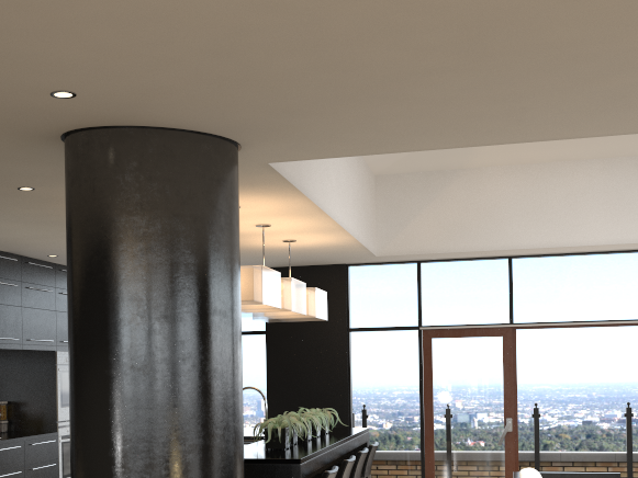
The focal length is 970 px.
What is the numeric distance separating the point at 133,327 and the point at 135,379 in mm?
240

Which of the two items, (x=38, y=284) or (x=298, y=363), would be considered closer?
(x=38, y=284)

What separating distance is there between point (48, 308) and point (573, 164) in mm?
5240

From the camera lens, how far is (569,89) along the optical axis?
13.7ft

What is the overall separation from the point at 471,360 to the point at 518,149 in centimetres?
218

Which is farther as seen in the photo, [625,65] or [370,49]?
[625,65]

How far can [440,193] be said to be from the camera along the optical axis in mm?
9864

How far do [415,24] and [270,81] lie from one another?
2.44 feet

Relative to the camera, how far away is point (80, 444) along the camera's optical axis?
4.30m

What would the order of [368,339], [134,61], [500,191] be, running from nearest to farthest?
[134,61]
[500,191]
[368,339]

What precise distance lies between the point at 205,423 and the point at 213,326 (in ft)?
1.52

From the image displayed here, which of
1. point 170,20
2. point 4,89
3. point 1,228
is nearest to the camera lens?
point 170,20

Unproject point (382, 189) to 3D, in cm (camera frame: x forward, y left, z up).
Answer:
(998, -63, 49)

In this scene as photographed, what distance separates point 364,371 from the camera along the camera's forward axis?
34.1ft

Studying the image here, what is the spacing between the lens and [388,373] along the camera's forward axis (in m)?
10.3

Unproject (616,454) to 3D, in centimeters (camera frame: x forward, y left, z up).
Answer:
(1155, -349, -254)

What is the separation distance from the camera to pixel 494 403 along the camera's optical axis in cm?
1002

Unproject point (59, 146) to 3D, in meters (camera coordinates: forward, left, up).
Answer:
(4.78, 1.28, 0.46)

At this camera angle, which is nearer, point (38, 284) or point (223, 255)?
point (223, 255)

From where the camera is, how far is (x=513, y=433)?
994 cm

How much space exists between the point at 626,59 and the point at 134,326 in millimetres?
2278

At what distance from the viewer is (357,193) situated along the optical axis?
8.73 m

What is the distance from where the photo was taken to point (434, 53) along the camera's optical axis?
364cm
